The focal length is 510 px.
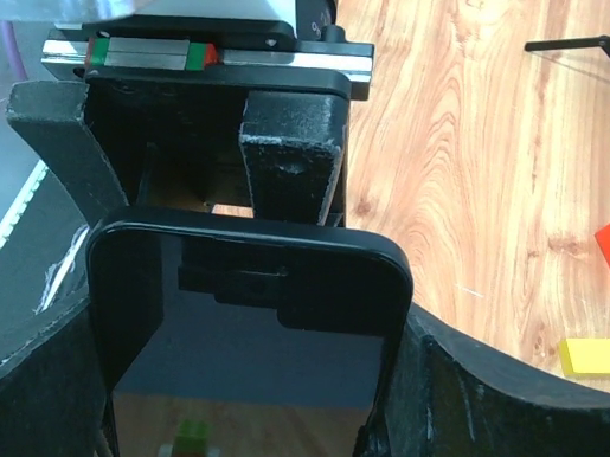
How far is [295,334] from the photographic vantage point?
0.377 ft

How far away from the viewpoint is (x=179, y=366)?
0.12m

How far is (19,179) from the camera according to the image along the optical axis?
0.40 metres

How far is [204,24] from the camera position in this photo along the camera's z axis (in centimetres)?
11.1

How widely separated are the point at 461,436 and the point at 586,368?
1.148 feet

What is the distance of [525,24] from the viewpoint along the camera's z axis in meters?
0.54

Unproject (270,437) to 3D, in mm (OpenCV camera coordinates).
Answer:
(-9, 54, 131)

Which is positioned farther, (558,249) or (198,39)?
(558,249)

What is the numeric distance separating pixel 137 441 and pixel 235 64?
0.333ft

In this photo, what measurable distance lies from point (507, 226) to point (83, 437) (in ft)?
1.27

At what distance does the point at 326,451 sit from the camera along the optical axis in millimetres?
132

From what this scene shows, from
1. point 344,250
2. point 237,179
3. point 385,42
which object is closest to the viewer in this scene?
point 344,250

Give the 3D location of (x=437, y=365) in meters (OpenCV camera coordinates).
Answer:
(0.023, 0.024, 0.091)

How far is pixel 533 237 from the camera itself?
0.43 metres

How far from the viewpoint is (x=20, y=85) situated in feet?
0.36

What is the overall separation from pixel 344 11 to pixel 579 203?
0.939 feet

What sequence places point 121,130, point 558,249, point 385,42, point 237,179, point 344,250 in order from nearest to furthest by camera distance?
1. point 344,250
2. point 121,130
3. point 237,179
4. point 558,249
5. point 385,42

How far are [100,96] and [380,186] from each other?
1.111 feet

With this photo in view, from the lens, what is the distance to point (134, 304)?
11.4 cm

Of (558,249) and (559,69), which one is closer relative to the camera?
(558,249)

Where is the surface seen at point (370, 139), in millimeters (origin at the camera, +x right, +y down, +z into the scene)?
(56, -79, 454)

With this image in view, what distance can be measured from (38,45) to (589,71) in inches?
20.71

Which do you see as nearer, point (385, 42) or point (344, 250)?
point (344, 250)
